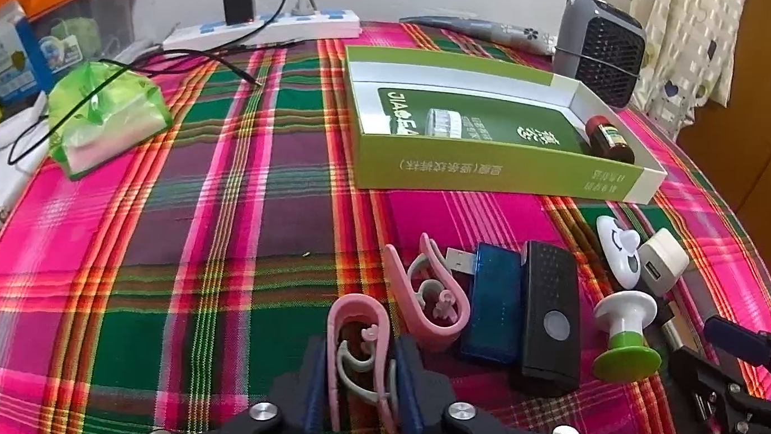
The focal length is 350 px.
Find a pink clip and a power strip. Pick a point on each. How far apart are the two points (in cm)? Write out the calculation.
Pink clip: pixel (450, 301), depth ≈ 12.3 cm
Power strip: pixel (329, 24), depth ≈ 35.0 cm
Gap across the image ≈ 30.6 cm
Depth gap = 35.0 − 12.3 = 22.7 cm
Straight-line distance = √(gap across the image² + depth gap²) = √(30.6² + 22.7²) = 38.1 cm
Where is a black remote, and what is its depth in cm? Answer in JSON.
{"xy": [546, 369], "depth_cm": 10.3}
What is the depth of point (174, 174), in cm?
18.9
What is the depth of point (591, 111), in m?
0.253
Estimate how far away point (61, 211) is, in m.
0.167
